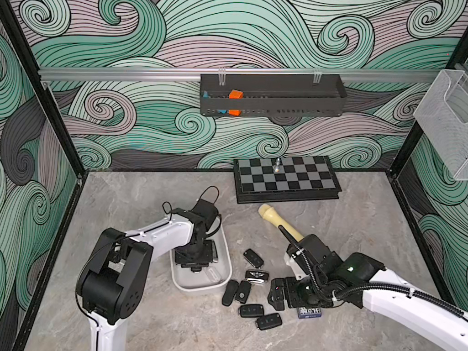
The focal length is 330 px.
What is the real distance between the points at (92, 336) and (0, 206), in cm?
47.5
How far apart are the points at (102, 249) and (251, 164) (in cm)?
75.8
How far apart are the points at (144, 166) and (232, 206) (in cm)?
39.2
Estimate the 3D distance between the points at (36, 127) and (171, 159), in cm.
44.5
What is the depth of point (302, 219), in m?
1.10
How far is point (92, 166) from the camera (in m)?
1.27
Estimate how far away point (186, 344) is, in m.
0.84
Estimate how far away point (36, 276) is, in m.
1.00
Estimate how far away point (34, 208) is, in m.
0.98
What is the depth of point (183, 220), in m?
0.70
